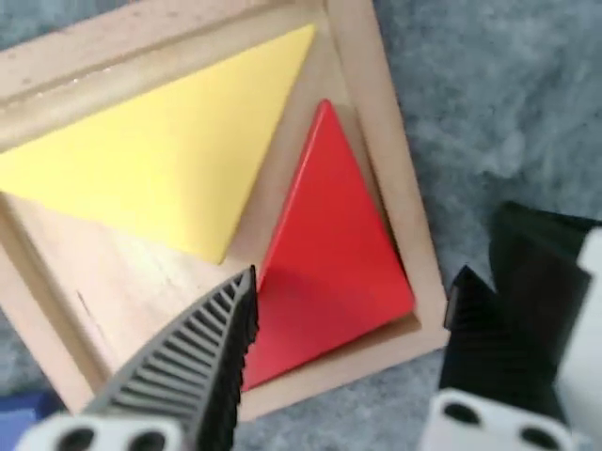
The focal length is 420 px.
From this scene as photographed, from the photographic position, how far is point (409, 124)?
0.411 ft

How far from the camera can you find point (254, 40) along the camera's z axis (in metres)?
0.11

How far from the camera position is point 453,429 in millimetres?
68

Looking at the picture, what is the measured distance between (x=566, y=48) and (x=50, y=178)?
14.9 centimetres

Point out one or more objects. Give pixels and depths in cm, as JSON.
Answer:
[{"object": "wooden tray", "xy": [401, 198], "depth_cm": 12.4}, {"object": "red triangle", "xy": [328, 254], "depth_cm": 12.6}]

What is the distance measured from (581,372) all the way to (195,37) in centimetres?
11.3

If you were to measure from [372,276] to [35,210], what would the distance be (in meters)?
0.10

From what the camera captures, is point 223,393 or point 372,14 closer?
point 223,393

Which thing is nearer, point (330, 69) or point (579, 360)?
point (579, 360)

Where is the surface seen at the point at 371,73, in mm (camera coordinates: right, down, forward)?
(19, -41, 114)

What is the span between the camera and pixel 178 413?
0.248 ft

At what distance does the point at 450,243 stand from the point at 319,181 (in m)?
0.05

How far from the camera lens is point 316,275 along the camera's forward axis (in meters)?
0.13

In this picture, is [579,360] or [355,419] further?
[355,419]

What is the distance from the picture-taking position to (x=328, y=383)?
5.71 inches

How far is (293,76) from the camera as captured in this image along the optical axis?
0.371ft

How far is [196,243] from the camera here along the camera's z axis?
0.12m

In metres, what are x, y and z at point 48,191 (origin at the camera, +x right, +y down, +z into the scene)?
(-0.067, -0.010, 0.114)
